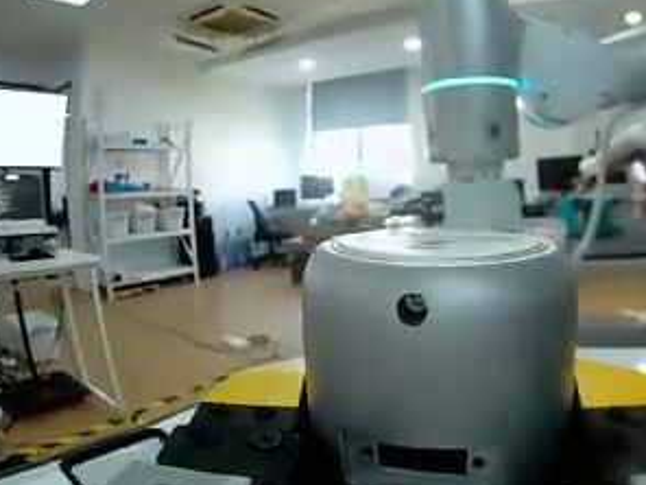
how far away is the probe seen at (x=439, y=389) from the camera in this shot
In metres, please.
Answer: 0.07
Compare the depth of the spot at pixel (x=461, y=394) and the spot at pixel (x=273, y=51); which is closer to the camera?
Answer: spot at pixel (x=461, y=394)
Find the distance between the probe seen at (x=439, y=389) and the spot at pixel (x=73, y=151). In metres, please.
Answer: 5.20
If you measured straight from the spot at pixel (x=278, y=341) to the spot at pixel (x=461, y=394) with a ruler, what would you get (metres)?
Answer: 3.12
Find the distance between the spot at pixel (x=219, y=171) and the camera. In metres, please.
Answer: 5.70
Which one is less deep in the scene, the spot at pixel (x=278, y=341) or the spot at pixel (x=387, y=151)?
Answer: spot at pixel (x=278, y=341)
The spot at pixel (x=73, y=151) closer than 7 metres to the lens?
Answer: Yes.
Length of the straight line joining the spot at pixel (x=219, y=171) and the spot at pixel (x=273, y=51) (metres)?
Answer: 1.68
